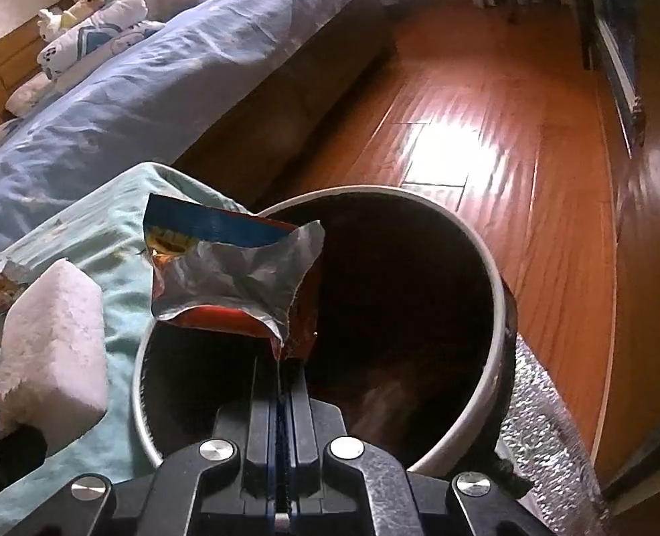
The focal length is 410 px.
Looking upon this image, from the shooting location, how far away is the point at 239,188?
102.0cm

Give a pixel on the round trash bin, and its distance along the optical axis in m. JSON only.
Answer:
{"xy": [497, 310], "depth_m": 0.172}

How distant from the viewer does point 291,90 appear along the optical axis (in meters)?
1.125

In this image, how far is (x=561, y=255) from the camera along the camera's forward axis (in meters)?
0.748

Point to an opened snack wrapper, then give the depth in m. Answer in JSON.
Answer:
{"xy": [236, 277], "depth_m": 0.117}

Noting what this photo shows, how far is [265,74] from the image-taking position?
0.984m

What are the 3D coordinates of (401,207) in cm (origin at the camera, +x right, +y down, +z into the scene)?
(4.4, -3.6, 24.8)

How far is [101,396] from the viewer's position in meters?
0.132

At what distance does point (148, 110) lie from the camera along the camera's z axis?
0.720 m

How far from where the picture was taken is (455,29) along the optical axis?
1677 millimetres

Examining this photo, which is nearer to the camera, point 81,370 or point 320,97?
point 81,370

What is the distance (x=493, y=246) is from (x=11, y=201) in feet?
3.021

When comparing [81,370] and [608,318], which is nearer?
[81,370]

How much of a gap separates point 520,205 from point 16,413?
0.959 meters

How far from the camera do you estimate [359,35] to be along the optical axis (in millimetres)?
1403

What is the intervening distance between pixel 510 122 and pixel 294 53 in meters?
0.666

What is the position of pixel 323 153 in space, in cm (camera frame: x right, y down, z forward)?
(-1.5, -35.7, 126.7)

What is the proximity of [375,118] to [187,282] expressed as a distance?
131.9 cm
